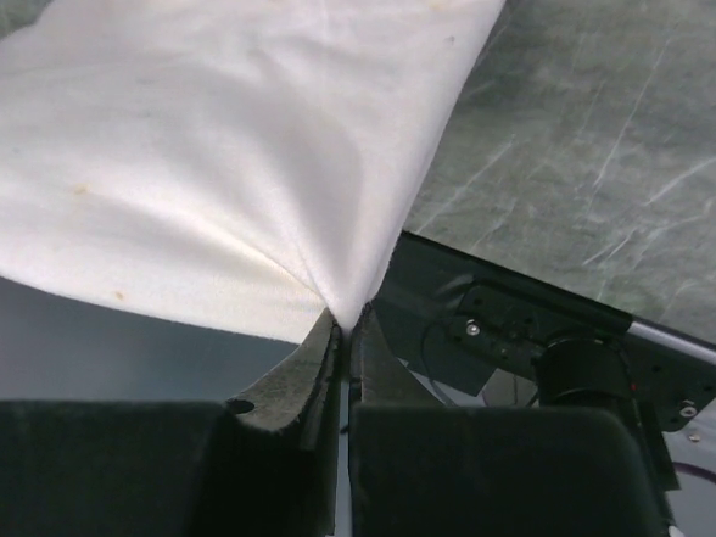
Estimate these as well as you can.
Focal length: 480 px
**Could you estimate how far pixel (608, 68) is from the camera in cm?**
26.4

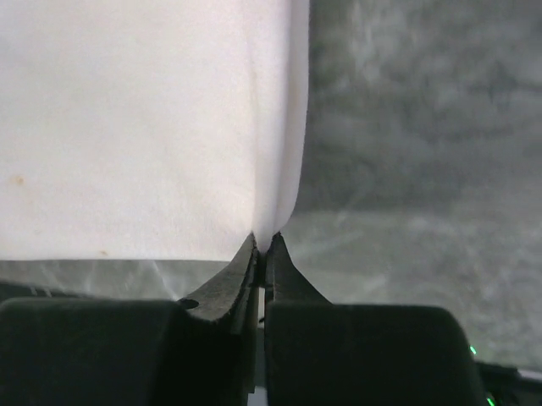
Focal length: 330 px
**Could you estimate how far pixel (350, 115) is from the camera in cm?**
12.9

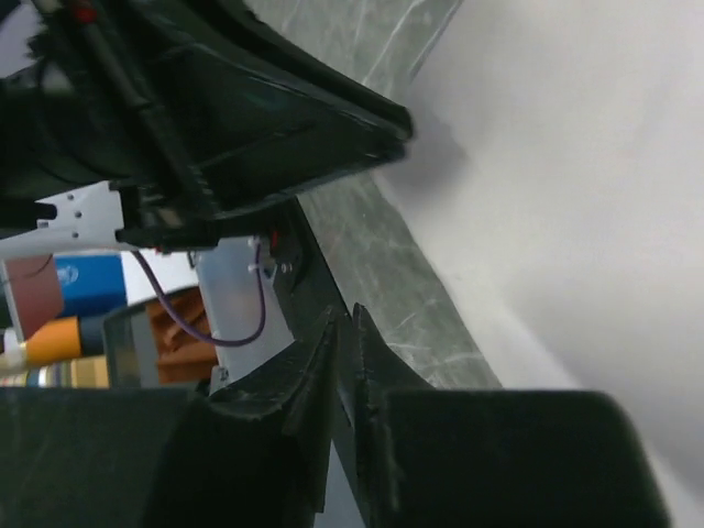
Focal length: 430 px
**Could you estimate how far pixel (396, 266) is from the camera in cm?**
29.7

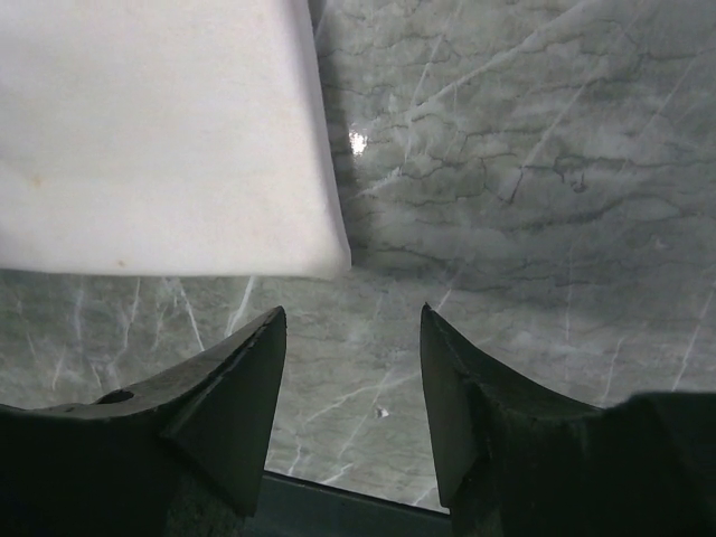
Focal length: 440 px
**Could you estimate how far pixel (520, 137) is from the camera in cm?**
13.3

